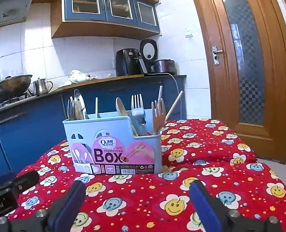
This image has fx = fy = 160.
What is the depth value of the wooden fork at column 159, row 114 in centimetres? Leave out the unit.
23.1

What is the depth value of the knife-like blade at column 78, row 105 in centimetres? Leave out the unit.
32.8

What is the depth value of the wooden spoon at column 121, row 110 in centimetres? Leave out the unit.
29.5

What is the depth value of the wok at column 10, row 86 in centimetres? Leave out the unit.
61.1

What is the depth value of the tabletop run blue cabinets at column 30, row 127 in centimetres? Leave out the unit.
59.6

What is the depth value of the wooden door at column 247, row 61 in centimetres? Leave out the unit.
108.2

